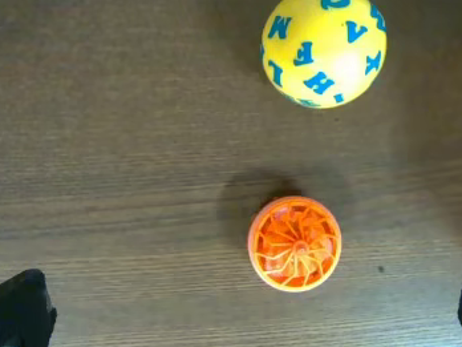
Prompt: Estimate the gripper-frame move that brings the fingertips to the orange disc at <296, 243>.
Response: 0.020 m right, 0.080 m down, 0.113 m forward

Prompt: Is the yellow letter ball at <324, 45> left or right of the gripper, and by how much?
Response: 0.031 m right

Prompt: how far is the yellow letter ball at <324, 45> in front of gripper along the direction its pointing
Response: 0.133 m

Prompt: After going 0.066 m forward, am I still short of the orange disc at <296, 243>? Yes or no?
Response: yes

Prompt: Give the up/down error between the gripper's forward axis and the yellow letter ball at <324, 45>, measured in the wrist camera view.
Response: 0.022 m up

